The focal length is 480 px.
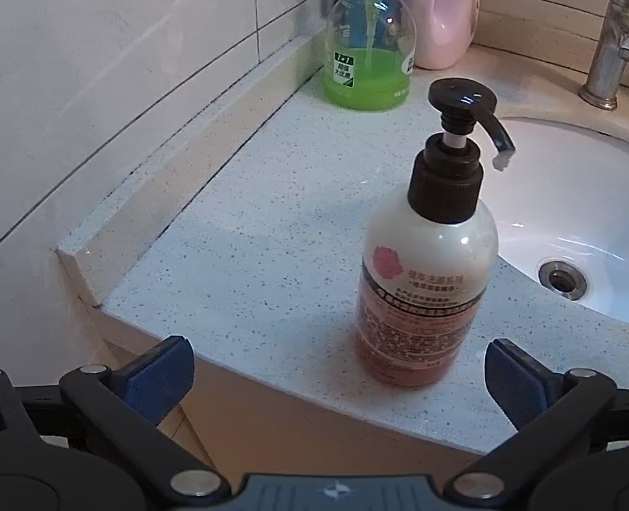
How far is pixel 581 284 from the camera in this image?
1.654 ft

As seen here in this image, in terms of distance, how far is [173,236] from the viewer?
317mm

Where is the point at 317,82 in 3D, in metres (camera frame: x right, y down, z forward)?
(0.002, -0.176, 0.472)

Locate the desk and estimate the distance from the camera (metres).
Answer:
(274,210), 0.337 metres

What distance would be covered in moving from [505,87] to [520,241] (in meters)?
0.180

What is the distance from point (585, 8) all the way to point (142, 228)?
0.569 metres

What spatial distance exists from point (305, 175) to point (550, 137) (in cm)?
29.4

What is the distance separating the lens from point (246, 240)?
0.315 metres

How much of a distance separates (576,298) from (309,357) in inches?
15.08

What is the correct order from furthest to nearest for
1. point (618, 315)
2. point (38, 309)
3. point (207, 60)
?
point (618, 315)
point (207, 60)
point (38, 309)

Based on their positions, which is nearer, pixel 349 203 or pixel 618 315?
pixel 349 203

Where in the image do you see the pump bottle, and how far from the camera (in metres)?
[427, 274], 0.179 metres

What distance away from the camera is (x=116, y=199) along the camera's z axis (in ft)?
0.895

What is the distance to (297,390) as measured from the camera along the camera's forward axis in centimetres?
24.1

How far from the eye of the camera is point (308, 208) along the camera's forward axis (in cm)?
33.9

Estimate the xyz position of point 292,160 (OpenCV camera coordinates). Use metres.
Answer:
(-0.018, -0.075, 0.379)

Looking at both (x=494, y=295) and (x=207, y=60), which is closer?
(x=494, y=295)

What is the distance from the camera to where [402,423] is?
228mm

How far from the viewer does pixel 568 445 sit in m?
0.068
